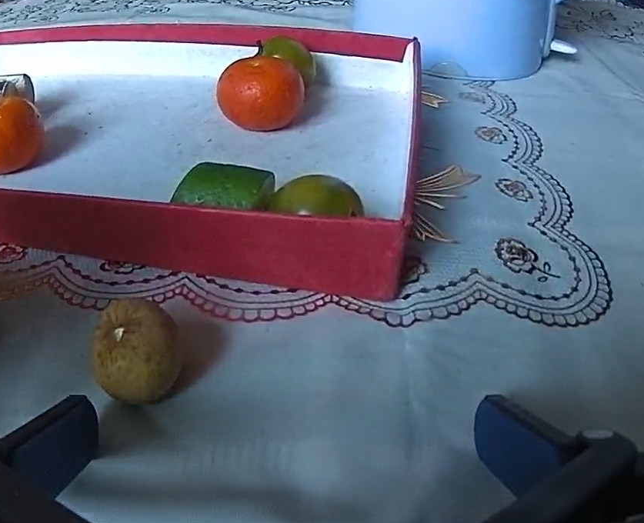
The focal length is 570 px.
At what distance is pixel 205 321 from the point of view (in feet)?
0.604

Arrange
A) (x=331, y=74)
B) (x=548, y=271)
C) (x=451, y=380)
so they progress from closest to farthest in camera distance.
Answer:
1. (x=451, y=380)
2. (x=548, y=271)
3. (x=331, y=74)

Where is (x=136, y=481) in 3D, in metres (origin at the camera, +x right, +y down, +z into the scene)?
(-0.048, 0.057, 0.136)

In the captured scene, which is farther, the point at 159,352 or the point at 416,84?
the point at 416,84

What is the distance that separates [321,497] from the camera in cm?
13.6

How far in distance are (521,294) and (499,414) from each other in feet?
0.287

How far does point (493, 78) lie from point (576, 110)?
0.218 ft

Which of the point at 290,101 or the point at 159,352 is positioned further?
the point at 290,101

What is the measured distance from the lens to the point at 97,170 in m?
0.254

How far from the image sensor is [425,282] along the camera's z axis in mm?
200

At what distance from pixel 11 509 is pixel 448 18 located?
37.6 centimetres

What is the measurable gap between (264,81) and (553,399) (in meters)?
0.192

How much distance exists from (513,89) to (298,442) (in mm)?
294

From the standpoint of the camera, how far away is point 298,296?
0.195 metres

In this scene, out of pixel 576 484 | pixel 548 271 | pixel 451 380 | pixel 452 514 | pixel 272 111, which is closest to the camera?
pixel 576 484

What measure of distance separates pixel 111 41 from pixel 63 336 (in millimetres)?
243

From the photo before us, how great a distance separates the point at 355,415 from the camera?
0.157 meters

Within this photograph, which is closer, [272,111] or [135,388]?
[135,388]

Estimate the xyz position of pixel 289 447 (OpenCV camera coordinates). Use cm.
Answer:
(-0.8, 5.0, 14.8)

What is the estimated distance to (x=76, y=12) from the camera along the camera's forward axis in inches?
19.93

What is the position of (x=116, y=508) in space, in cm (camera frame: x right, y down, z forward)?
(-5.1, 6.3, 12.9)

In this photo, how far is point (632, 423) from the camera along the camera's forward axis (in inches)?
6.01

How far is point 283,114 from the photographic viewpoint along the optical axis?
27.3 cm
